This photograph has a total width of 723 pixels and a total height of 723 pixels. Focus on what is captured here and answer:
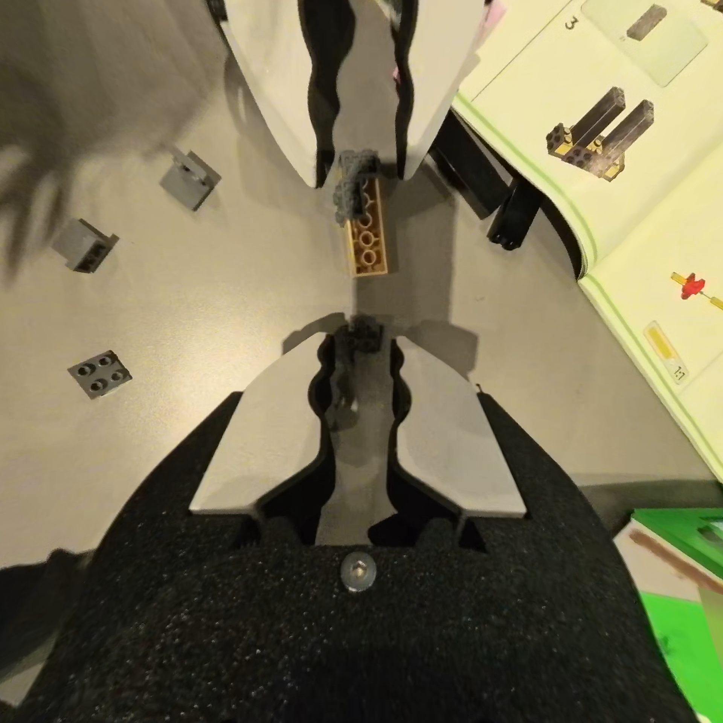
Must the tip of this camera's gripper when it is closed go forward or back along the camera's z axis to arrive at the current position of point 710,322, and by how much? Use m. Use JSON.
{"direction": "forward", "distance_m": 0.039}

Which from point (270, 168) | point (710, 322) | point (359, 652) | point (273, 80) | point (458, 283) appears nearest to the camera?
point (359, 652)

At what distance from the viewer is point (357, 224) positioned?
0.136 metres

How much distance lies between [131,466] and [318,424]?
0.416ft

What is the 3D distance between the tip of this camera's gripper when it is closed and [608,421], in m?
0.164

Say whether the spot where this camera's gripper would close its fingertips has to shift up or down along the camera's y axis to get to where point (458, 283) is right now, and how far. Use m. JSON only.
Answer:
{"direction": "up", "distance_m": 0.031}

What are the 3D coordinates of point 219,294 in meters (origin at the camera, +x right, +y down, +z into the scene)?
(-0.067, -0.032, 0.143)

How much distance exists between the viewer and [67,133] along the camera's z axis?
124 mm

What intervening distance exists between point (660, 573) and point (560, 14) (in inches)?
11.32

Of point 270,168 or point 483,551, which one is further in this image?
point 270,168

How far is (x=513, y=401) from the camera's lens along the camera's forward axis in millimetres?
175

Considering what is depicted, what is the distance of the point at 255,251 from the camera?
142 millimetres

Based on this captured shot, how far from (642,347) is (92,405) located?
11.60 inches

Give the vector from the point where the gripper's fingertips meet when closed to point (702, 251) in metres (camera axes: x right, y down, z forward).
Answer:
(0.195, -0.053, 0.030)

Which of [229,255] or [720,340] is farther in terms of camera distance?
[720,340]

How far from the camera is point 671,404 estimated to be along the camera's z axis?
187 millimetres

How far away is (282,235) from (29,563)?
203mm

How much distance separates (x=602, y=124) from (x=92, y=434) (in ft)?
0.922

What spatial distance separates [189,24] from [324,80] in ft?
0.185

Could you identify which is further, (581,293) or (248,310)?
(581,293)

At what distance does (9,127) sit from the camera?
121 millimetres

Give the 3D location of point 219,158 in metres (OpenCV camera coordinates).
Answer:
(-0.063, -0.090, 0.134)

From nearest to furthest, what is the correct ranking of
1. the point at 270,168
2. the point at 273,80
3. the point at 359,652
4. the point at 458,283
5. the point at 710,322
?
1. the point at 359,652
2. the point at 273,80
3. the point at 270,168
4. the point at 458,283
5. the point at 710,322

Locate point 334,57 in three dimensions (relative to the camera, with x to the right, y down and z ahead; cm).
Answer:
(-1.2, -13.4, 13.4)

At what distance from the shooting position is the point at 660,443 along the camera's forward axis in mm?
195

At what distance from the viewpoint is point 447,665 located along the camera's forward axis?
40mm

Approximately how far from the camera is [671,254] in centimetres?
17.1
